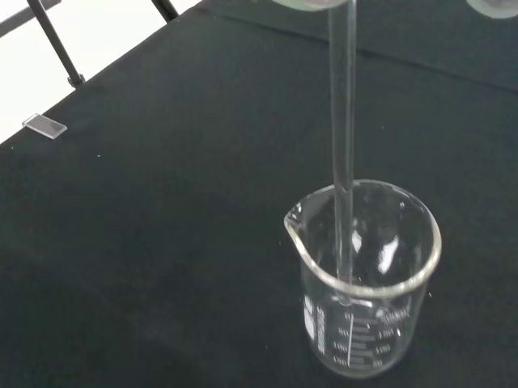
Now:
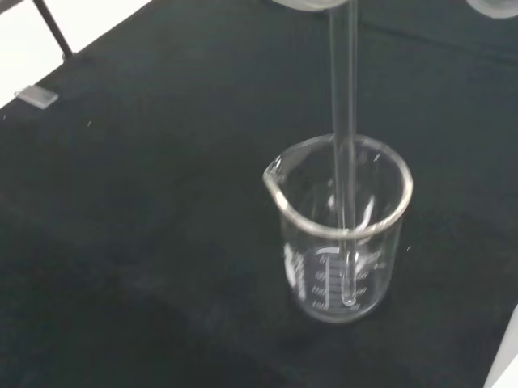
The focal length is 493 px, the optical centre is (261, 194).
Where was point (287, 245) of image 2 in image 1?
[307, 297]
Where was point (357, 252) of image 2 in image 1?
[383, 310]
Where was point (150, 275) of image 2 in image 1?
[158, 320]
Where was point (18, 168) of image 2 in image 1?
[23, 203]
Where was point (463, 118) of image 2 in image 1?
[482, 157]
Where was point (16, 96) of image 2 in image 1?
[25, 125]
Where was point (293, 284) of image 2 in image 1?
[312, 336]
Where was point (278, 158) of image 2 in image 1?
[299, 205]
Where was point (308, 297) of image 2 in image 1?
[329, 351]
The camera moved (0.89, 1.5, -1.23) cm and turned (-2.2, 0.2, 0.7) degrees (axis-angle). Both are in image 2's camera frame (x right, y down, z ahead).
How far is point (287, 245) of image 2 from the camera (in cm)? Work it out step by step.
Same point in image 1: (307, 297)
Lens distortion: small
Corrected for the turn = (307, 297) rotated by (2.2, -0.2, -0.7) degrees = (306, 277)
Parallax in y = 277 - 245 = 32 px
Pixels from centre = 277 - 194 = 83 px
Depth = (focal length * move down - pixels from centre * move ahead) / parallax = (493 * 1.5 - 83 * (-1.23)) / 32 = (739.5 - (-102.09)) / 32 = 841.59 / 32 = 26.3 cm
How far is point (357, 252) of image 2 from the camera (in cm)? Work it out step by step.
Same point in image 1: (383, 310)
Lens distortion: small
Corrected for the turn = (383, 310) rotated by (2.2, -0.2, -0.7) degrees = (381, 289)
Parallax in y = 289 - 252 = 37 px
Pixels from centre = 289 - 194 = 95 px
Depth = (focal length * move down - pixels from centre * move ahead) / parallax = (493 * 1.5 - 95 * (-1.23)) / 37 = (739.5 - (-116.85)) / 37 = 856.35 / 37 = 23.1 cm
